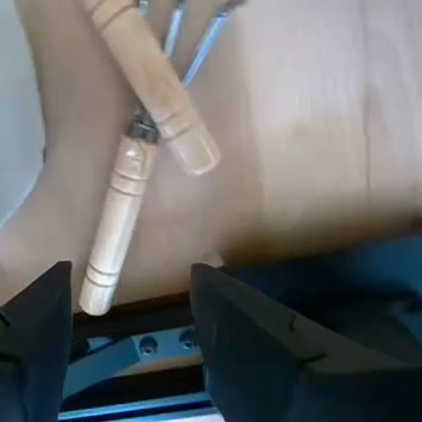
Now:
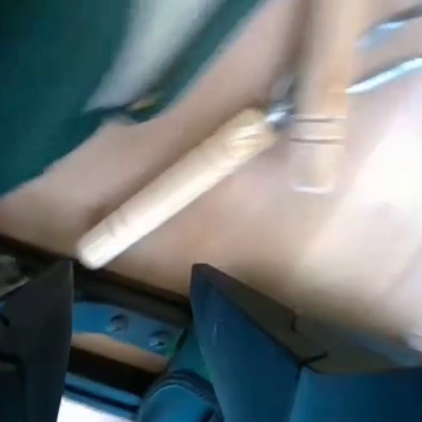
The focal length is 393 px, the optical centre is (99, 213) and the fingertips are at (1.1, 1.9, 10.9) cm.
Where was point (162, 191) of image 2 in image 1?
[106, 231]
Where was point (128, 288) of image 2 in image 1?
[143, 311]
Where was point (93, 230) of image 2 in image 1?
[83, 285]
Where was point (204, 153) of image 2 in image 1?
[115, 188]
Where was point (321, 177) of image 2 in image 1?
[205, 156]
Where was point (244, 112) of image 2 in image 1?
[122, 138]
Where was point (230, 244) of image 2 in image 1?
[199, 230]
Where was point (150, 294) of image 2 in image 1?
[165, 306]
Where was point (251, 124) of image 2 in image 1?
[130, 148]
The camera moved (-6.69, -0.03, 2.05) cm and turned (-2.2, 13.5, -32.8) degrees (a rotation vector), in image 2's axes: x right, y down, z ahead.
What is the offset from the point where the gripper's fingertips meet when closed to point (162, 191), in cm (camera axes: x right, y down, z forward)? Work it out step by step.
Match in image 1: (106, 231)
Lens distortion: small
Corrected for the turn = (106, 231) rotated by (2.2, -13.5, 32.8) degrees = (10, 192)
Shift in x = 10 - 162 = -152 px
Pixels from centre = 10 - 99 = -89 px
Depth = (focal length · move right - pixels from centre · move ahead) / shift = (393 · (-6.69) - (-89) · 2.05) / (-152) = (-2629.17 - (-182.45)) / (-152) = -2446.72 / (-152) = 16.1 cm
Right of the camera = (x - centre x) · depth / focal length = (162 - 99) · 16.1 / 393 = 2.6 cm
Down from the camera = (y - centre y) · depth / focal length = (191 - 213) · 16.1 / 393 = -0.9 cm
From the fingertips = (right, down, depth) - fingertips = (2.6, -0.9, 16.1) - (1.1, 1.9, 10.9) = (1.5, -2.8, 5.2) cm
Between the fingers? no
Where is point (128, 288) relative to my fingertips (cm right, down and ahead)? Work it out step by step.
Match in image 1: (143, 311)
Lens distortion: small
Corrected for the turn = (143, 311) rotated by (2.2, -13.5, 32.8) degrees = (-2, 280)
Shift in x = -2 - 128 = -130 px
Pixels from centre = -2 - 99 = -101 px
Depth = (focal length · move right - pixels from centre · move ahead) / shift = (393 · (-6.69) - (-101) · 2.05) / (-130) = (-2629.17 - (-207.05)) / (-130) = -2422.12 / (-130) = 18.6 cm
Right of the camera = (x - centre x) · depth / focal length = (128 - 99) · 18.6 / 393 = 1.4 cm
Down from the camera = (y - centre y) · depth / focal length = (288 - 213) · 18.6 / 393 = 3.5 cm
From the fingertips = (right, down, depth) - fingertips = (1.4, 3.5, 18.6) - (1.1, 1.9, 10.9) = (0.3, 1.6, 7.7) cm
Between the fingers? no
